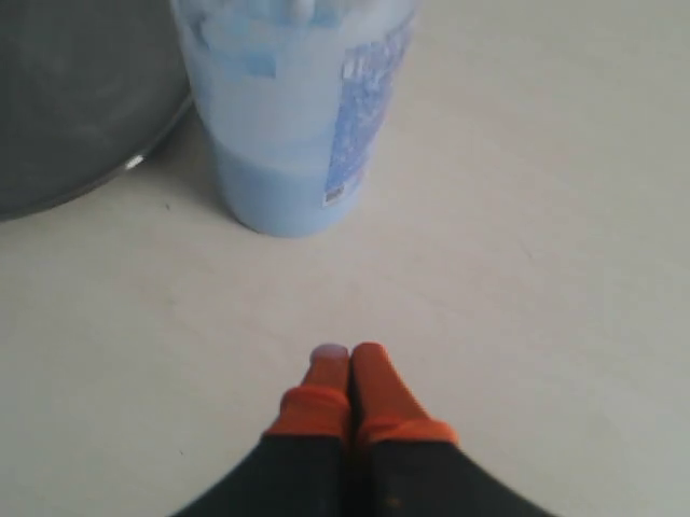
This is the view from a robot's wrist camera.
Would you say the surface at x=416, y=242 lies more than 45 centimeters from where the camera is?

nope

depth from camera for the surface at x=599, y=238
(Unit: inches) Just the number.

12.8

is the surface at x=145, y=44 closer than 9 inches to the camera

nope

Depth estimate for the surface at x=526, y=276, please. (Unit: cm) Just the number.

31.0

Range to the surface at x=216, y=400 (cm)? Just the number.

26.6

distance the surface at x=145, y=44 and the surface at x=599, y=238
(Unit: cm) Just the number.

30.3

